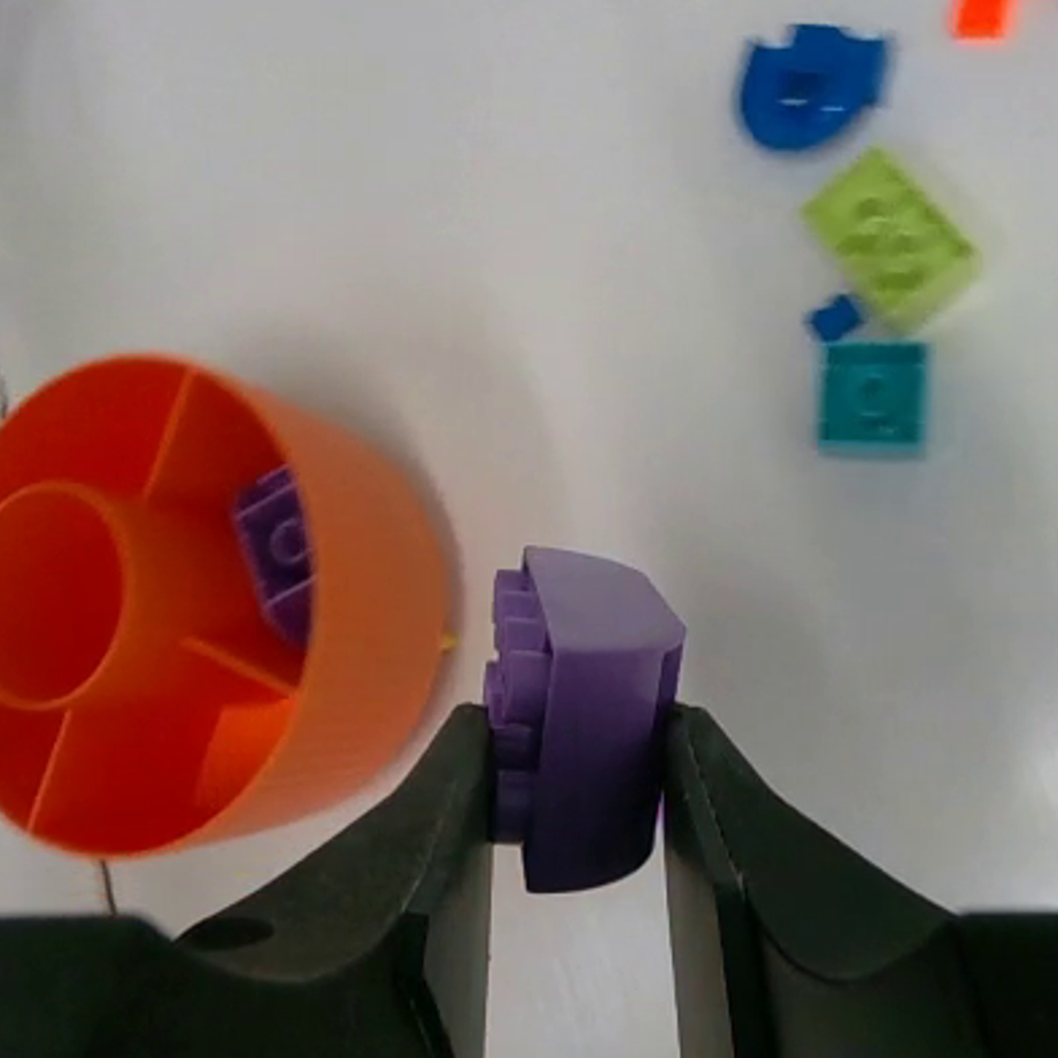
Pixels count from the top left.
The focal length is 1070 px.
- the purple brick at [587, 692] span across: 23 mm
